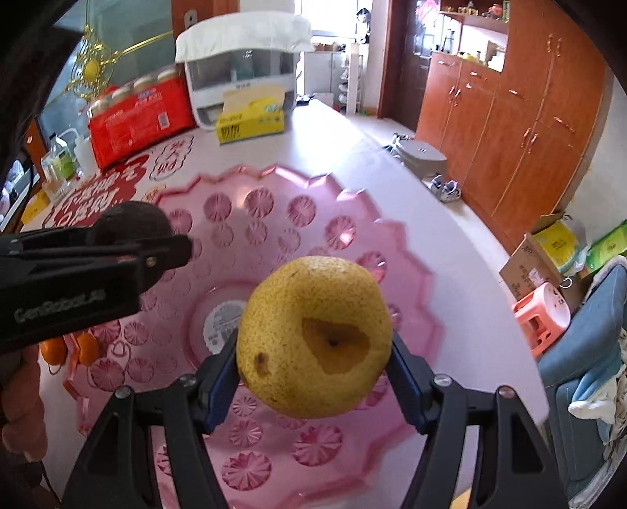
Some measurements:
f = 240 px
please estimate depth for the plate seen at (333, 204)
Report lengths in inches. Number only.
7.7

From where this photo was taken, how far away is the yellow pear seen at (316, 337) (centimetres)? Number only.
8.0

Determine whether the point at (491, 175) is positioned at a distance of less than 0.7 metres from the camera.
no

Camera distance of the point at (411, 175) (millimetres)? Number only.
339

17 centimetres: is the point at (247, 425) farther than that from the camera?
no

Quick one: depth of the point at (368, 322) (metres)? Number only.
0.082

